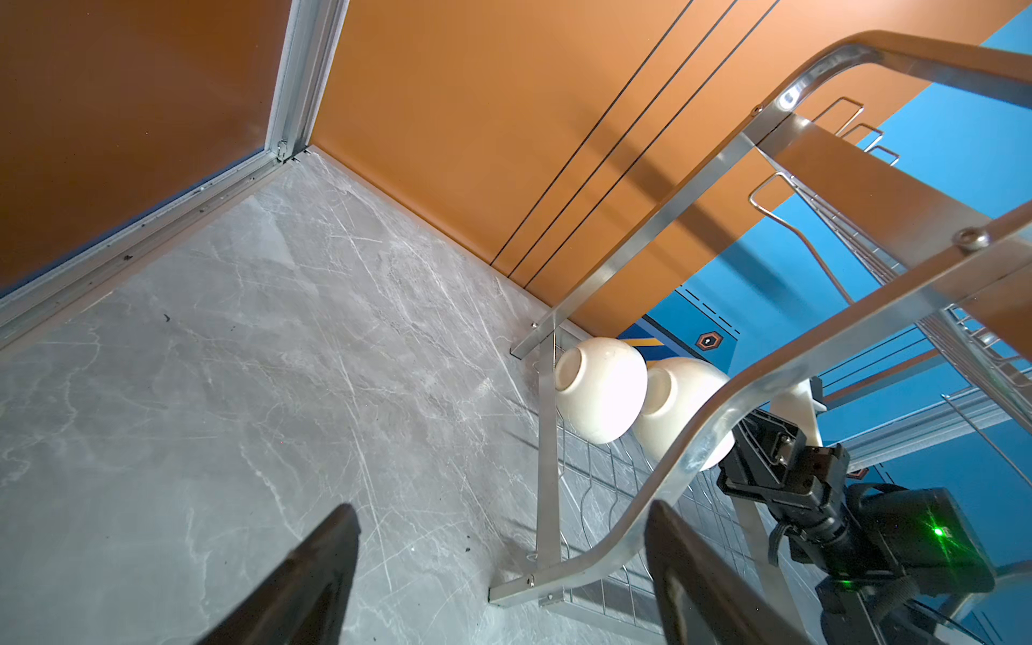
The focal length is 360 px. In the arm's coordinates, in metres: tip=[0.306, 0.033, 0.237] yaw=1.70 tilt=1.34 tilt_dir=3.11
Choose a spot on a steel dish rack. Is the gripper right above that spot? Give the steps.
Steel dish rack: at (933, 287)
Going straight down, the gripper lands at: (296, 640)
Offset right in the picture ~ 0.143 m
Offset up in the picture ~ 0.082 m
Picture right, in the arm's axes = (cos(yaw), sin(yaw)) = (cos(1.70), sin(1.70)) = (-0.129, 0.992)
Picture up, in the arm's axes = (-sin(yaw), cos(yaw)) = (-0.992, -0.129)
Move = offset right * picture right + offset up * picture up = 0.143 * (-0.129, 0.992) + 0.082 * (-0.992, -0.129) = (-0.100, 0.131) m
New position = tip + move = (0.306, 0.033) + (-0.100, 0.131) = (0.206, 0.164) m
Length of the move = sqrt((-0.100)**2 + 0.131**2) = 0.165 m
Lined up (within 0.02 m)? 0.165 >= 0.02, so no
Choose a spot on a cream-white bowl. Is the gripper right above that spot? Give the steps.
Cream-white bowl: at (600, 372)
Going straight down, the gripper lands at: (296, 640)
Offset right in the picture ~ 0.192 m
Offset up in the picture ~ 0.202 m
Picture right, in the arm's axes = (cos(yaw), sin(yaw)) = (cos(1.70), sin(1.70)) = (-0.129, 0.992)
Picture up, in the arm's axes = (-sin(yaw), cos(yaw)) = (-0.992, -0.129)
Move = offset right * picture right + offset up * picture up = 0.192 * (-0.129, 0.992) + 0.202 * (-0.992, -0.129) = (-0.225, 0.164) m
New position = tip + move = (0.306, 0.033) + (-0.225, 0.164) = (0.081, 0.197) m
Length of the move = sqrt((-0.225)**2 + 0.164**2) = 0.278 m
Lined up (within 0.02 m)? 0.278 >= 0.02, so no
